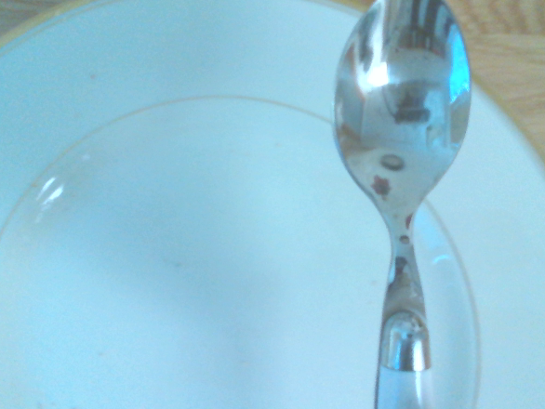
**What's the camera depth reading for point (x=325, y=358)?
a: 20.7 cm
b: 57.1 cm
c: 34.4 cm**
a: 20.7 cm

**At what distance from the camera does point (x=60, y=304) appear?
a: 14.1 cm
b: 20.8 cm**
b: 20.8 cm

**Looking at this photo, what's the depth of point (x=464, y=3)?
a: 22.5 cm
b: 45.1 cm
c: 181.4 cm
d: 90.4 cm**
a: 22.5 cm

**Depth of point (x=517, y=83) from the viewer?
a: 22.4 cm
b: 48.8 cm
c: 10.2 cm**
a: 22.4 cm

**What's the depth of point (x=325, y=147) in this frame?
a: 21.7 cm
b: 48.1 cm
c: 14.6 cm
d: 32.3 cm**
a: 21.7 cm

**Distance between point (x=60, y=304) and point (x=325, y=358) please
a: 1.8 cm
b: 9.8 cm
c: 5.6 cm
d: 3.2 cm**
b: 9.8 cm

